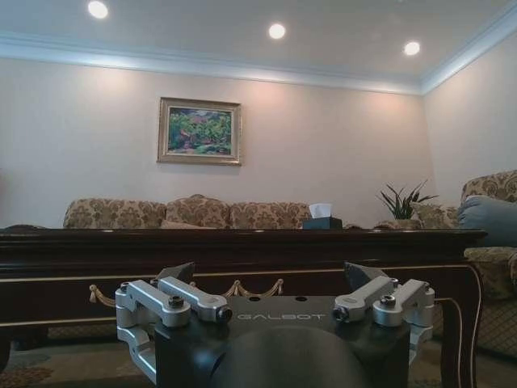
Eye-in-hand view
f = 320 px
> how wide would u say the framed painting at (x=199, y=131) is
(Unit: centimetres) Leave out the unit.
78.5
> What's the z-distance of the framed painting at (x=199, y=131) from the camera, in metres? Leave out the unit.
3.087
